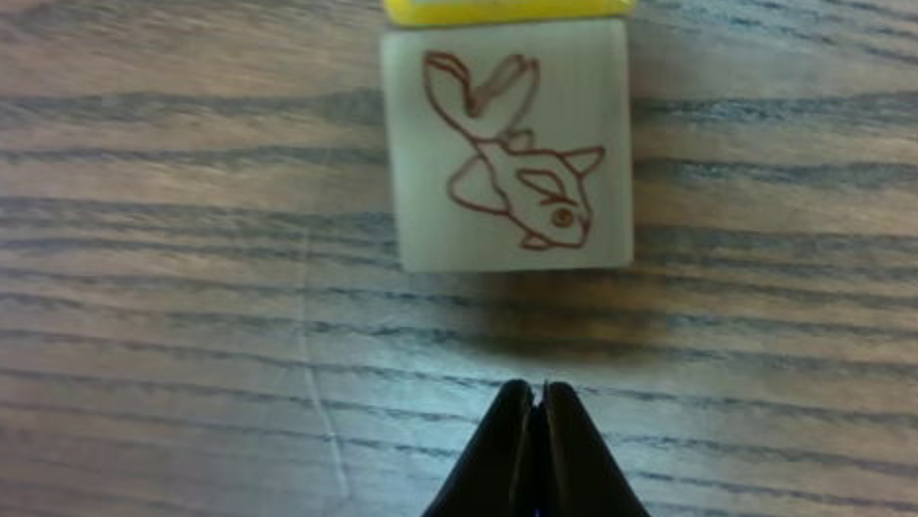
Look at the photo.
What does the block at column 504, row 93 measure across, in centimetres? That'd be about 2.9 cm.
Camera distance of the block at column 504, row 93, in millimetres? 76 mm or so.
